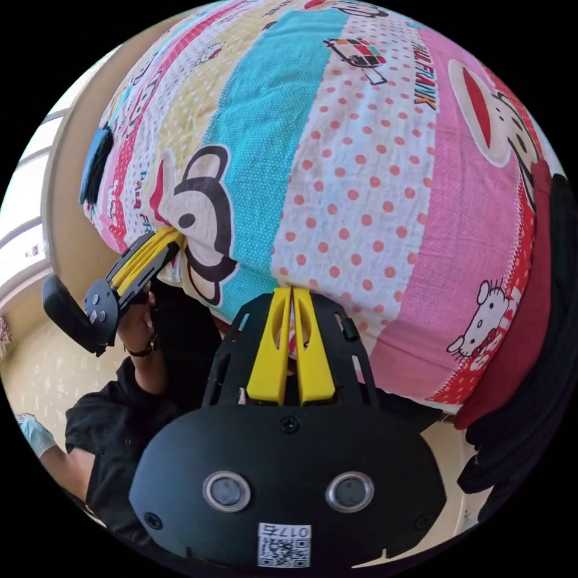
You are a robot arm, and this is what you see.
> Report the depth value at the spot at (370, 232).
110 mm
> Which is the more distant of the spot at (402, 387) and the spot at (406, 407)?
the spot at (406, 407)
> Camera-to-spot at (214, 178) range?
127 mm
